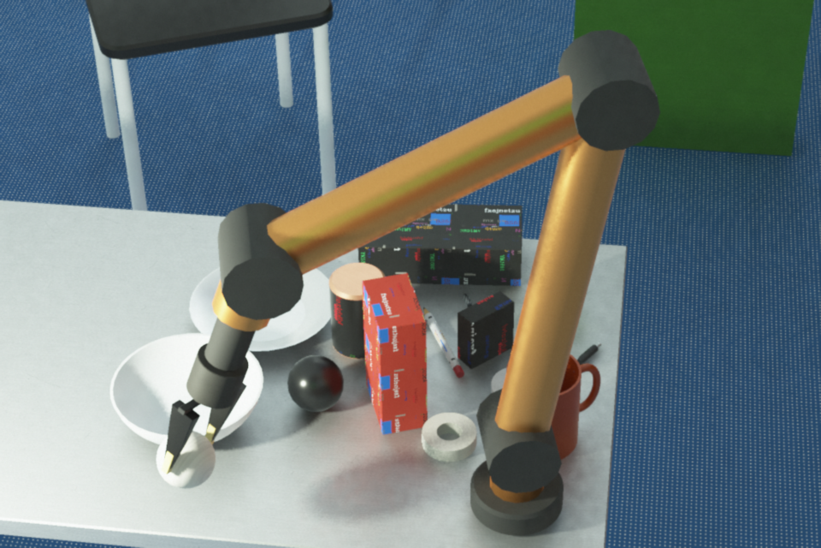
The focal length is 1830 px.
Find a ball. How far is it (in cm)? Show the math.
Position in the image: (315, 383)
Endpoints: (287, 383), (343, 383)
Span in pixels = 343 - 287 = 56 px
True span ≈ 7.0 cm
Distance from the camera = focal length × true span / span in pixels = 1830 × 7.0 / 56 = 228.8 cm
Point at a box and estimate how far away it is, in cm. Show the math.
Position in the image: (485, 330)
Endpoints: (458, 344), (513, 316)
Span in pixels = √((513 - 458)² + (344 - 316)²) = 62 px
True span ≈ 8.1 cm
Distance from the camera = focal length × true span / span in pixels = 1830 × 8.1 / 62 = 239.1 cm
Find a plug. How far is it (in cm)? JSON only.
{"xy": [588, 353], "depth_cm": 238.8}
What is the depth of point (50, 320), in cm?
247.0
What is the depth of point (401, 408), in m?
2.27
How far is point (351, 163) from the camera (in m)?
3.81
